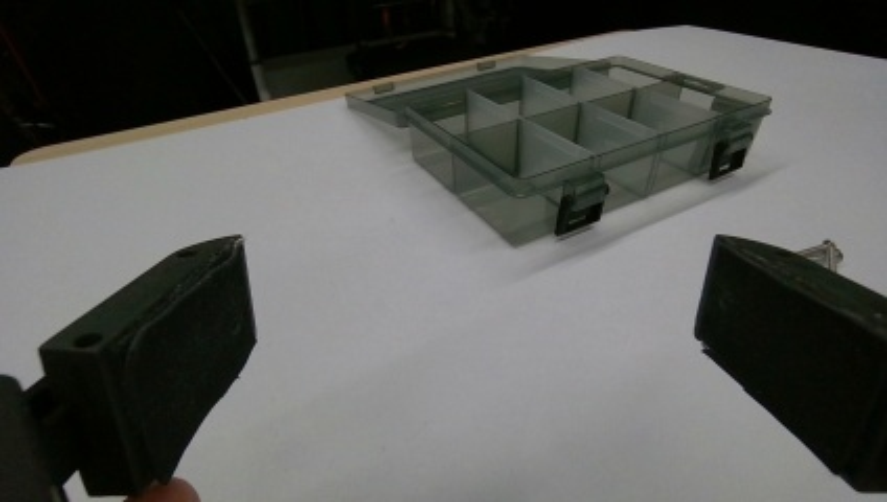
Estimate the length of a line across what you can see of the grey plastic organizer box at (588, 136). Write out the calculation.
Actual span ~ 21.6 cm
Opposite edges: (425, 168), (768, 102)
Span in pixels = sqrt((768 - 425)**2 + (168 - 102)**2) = 349 px
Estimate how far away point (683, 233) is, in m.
0.244
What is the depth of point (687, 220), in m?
0.253
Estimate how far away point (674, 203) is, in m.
0.267
